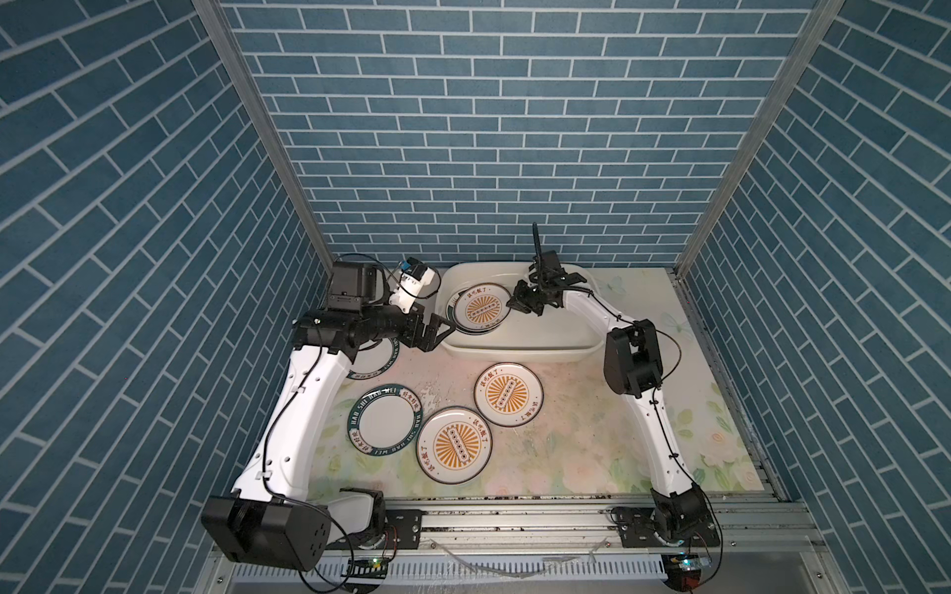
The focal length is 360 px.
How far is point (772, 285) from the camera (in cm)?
86.9
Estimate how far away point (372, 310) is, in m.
0.60
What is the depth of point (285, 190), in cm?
99.8
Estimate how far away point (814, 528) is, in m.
0.76
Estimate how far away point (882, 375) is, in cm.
62.5
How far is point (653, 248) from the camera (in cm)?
121.1
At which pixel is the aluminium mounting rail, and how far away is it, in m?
(750, 526), 0.772 m
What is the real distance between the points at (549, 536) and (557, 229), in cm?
81.5
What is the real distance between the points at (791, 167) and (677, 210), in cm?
29.8
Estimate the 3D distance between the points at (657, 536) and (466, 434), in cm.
44.9
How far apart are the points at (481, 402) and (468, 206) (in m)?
0.56
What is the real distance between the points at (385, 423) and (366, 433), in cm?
4.6
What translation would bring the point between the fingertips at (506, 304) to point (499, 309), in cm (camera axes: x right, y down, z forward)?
-2.3, 1.3, 1.0
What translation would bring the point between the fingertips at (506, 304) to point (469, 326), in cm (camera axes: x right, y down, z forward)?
-10.9, 6.3, -2.1
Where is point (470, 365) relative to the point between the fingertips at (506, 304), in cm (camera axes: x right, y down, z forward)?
-10.3, 16.5, -7.4
